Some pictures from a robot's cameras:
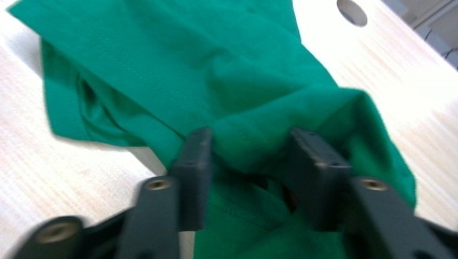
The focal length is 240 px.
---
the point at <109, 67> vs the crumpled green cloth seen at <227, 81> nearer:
The point at <109, 67>
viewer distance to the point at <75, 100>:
128 millimetres
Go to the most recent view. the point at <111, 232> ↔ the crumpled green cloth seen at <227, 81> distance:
105 millimetres
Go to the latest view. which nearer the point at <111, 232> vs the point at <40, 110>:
The point at <111, 232>
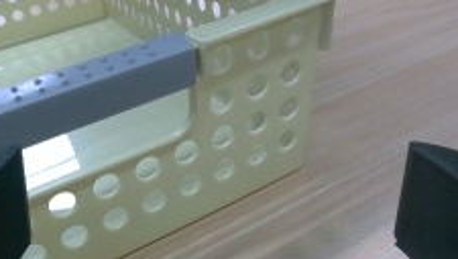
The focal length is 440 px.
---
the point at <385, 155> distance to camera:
206 millimetres
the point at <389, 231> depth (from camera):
170 millimetres
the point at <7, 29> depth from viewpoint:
344 millimetres
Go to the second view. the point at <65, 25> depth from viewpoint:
369 millimetres
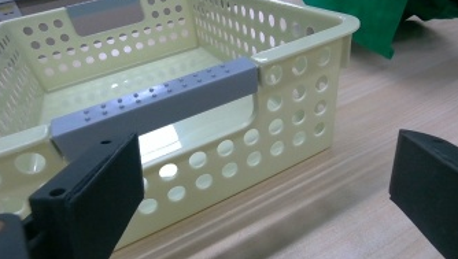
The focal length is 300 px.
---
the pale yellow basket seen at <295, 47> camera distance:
129 millimetres
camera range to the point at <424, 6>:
275 millimetres
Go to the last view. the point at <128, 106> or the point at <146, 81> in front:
The point at <128, 106>
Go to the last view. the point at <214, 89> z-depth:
116 millimetres
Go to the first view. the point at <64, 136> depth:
136 millimetres
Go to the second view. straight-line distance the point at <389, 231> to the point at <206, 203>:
68 millimetres
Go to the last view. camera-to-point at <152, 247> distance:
155 millimetres
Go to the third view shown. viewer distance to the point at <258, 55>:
124 millimetres
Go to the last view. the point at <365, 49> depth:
310 millimetres
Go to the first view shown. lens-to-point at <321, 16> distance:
275 millimetres
